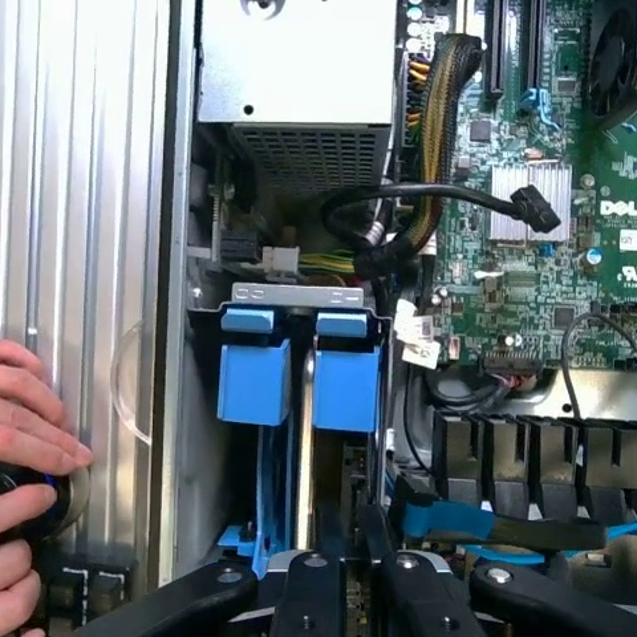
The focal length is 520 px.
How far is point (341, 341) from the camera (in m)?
0.179
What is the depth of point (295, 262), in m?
0.233
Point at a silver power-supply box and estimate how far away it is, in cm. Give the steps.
Location: (299, 72)
Endpoints: (201, 97), (393, 97)
Span in pixels = 393 - 201 = 192 px
True span: about 6.2 cm
Distance from the camera = focal length * true span / span in pixels = 520 * 6.2 / 192 = 16.8 cm
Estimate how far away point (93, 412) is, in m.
0.353
